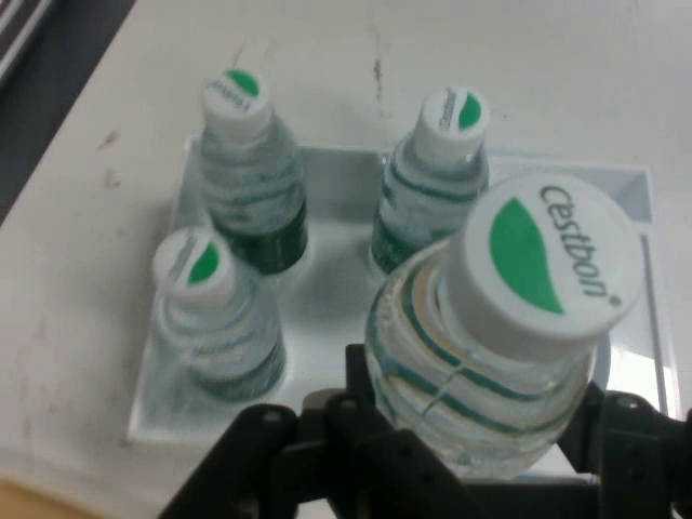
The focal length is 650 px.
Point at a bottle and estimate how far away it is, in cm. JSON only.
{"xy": [214, 318], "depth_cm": 29.2}
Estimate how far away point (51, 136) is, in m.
0.507
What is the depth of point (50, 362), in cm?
43.0
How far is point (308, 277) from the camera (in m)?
0.460
